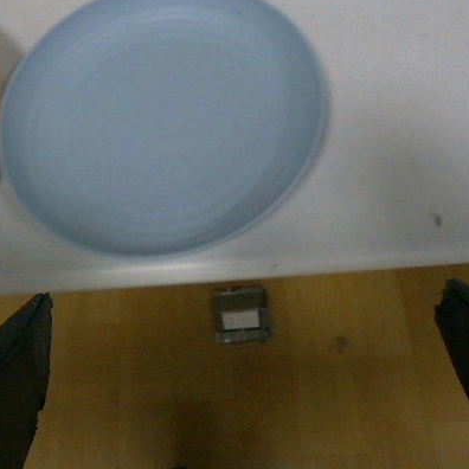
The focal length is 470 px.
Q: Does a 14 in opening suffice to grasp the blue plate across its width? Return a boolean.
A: true
